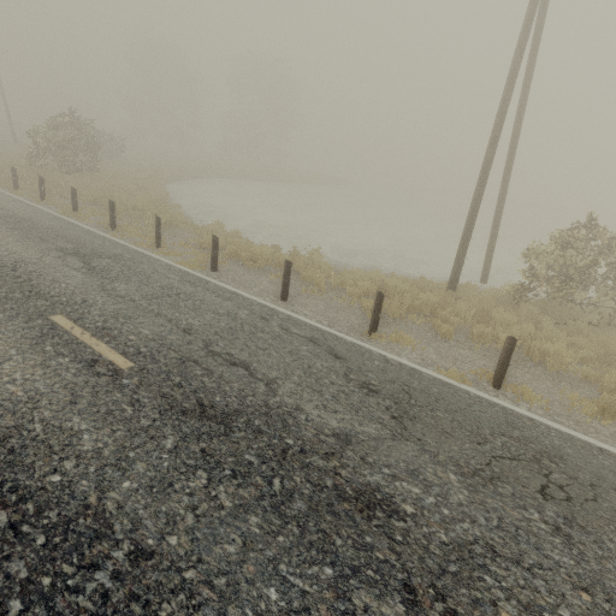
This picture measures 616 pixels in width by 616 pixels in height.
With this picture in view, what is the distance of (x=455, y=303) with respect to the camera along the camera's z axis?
11167 millimetres

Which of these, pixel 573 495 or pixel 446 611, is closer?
pixel 446 611

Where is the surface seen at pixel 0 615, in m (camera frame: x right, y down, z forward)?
(-2.14, 2.14, 2.93)

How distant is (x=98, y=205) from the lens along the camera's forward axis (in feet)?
56.2

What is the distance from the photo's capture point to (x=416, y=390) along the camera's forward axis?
6.21 meters

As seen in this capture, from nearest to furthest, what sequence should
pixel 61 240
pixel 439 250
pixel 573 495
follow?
pixel 573 495 → pixel 61 240 → pixel 439 250

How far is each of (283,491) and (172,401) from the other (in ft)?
6.51

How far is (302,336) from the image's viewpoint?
7.50m

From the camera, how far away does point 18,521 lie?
3.55m

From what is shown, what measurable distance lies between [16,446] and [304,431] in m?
3.07

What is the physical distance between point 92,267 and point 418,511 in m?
8.73

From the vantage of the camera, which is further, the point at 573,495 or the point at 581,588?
the point at 573,495

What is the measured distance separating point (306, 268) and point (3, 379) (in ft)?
26.4

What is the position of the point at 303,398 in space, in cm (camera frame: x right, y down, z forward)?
(-5, 128, 556)

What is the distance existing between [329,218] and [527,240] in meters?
16.9

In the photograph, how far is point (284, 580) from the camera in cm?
327

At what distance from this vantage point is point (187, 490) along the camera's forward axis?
3.97 meters

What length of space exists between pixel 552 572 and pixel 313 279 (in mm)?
8583

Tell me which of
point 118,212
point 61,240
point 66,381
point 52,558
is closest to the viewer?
point 52,558

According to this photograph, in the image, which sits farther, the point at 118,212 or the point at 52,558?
the point at 118,212

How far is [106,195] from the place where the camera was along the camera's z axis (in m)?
17.4

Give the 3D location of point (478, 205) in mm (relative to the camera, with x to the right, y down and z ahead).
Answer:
(4856, -2944, 10563)
